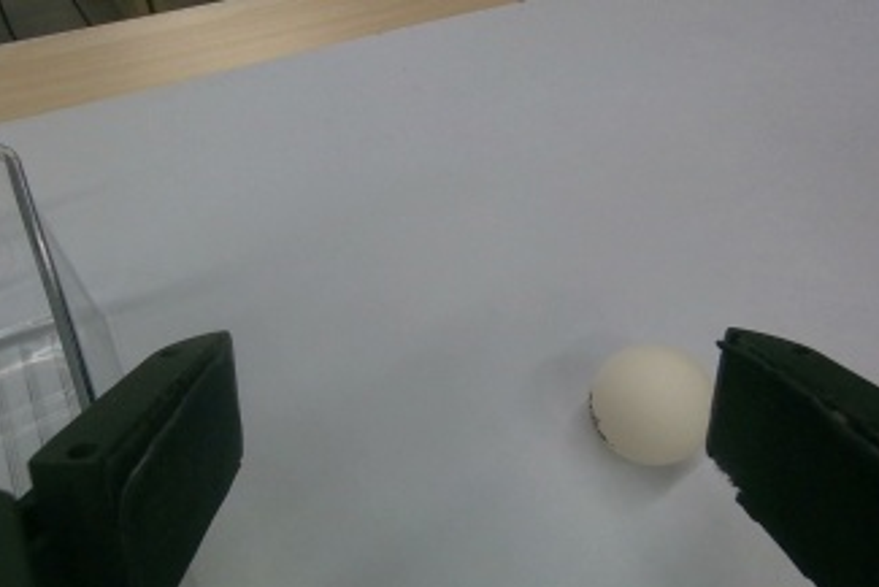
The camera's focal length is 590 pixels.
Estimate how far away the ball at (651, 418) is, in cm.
18.9
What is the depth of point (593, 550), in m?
0.19
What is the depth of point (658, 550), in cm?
18.9
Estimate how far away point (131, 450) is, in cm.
6.7
